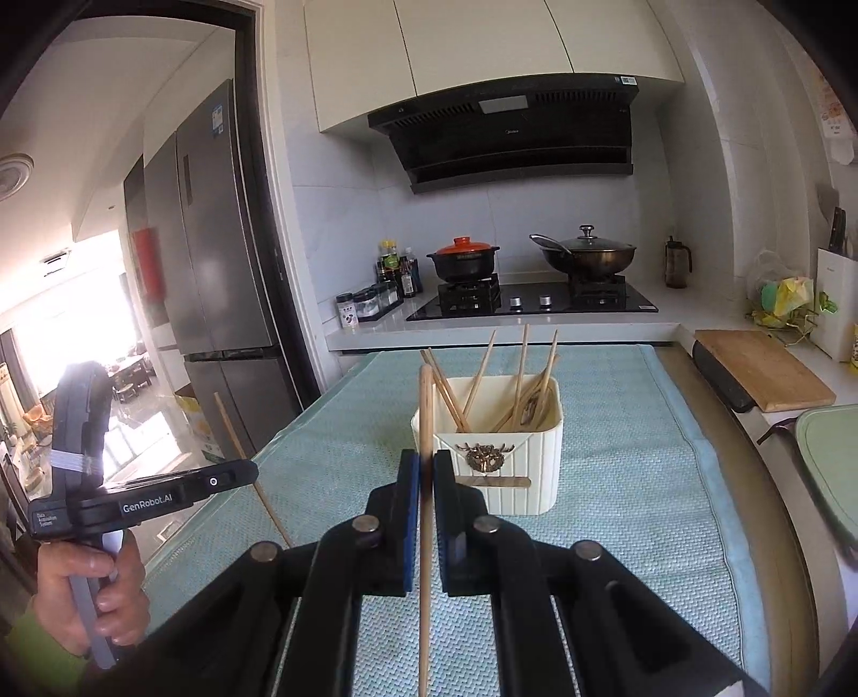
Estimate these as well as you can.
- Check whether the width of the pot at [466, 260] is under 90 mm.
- no
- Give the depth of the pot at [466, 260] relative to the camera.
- In camera coordinates, the pot at [466, 260] has a depth of 1023 mm.
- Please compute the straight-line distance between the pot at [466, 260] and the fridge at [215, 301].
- The pot at [466, 260] and the fridge at [215, 301] are 967 mm apart.
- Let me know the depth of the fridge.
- The depth of the fridge is 1099 mm.
